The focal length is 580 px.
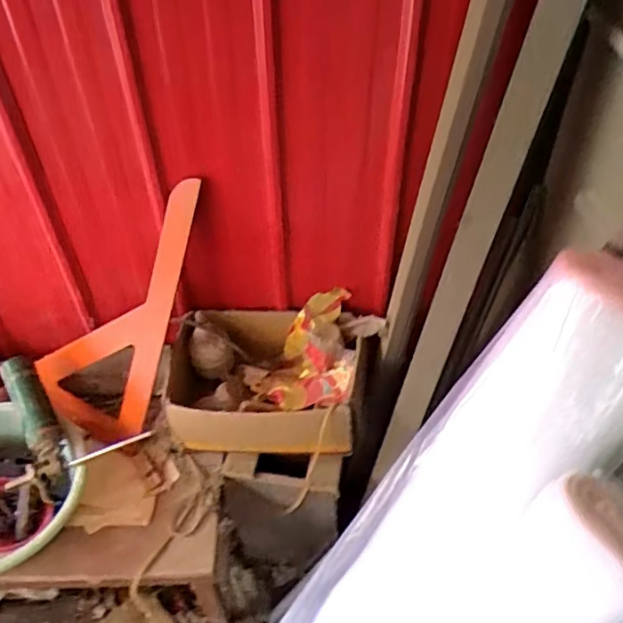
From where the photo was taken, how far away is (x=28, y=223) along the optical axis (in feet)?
3.863

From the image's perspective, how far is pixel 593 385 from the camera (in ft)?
1.938

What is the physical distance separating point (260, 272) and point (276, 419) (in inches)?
17.35

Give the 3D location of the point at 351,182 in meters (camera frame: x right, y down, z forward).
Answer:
(0.084, -0.274, 1.229)

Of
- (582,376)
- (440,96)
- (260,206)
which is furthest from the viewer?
(260,206)

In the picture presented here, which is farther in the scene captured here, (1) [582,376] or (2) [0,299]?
(2) [0,299]

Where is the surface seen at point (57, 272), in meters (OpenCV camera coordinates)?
(-0.545, -0.083, 1.236)

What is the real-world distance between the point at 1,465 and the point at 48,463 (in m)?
0.124

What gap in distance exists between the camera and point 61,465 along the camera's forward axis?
1.123 metres

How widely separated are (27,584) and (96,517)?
0.527 feet

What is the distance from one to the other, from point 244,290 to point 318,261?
198 mm

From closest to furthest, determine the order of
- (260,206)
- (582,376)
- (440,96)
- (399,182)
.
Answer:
(582,376)
(440,96)
(399,182)
(260,206)

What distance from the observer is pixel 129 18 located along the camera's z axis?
757mm

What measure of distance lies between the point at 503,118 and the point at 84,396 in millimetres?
1082

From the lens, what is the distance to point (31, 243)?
3.938 feet

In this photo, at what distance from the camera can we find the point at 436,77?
0.938m

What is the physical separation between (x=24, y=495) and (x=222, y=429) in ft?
1.305

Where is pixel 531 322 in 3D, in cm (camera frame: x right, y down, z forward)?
(23.9, 1.2, 62.5)

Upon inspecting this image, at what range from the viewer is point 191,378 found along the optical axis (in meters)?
1.397

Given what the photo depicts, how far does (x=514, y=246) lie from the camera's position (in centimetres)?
112.3

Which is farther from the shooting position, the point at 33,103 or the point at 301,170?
the point at 301,170

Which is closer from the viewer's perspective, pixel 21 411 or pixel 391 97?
pixel 391 97

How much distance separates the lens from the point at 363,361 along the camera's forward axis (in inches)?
48.27
